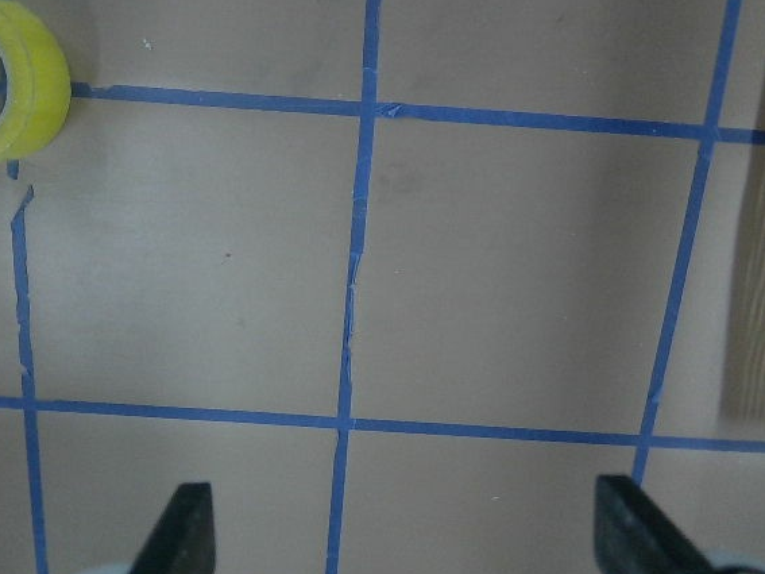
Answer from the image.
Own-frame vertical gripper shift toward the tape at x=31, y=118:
Up.
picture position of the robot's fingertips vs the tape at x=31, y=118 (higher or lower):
Lower.
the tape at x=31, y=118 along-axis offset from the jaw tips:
24 cm.
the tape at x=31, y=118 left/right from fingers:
Left by 21 cm.
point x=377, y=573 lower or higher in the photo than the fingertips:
Lower.
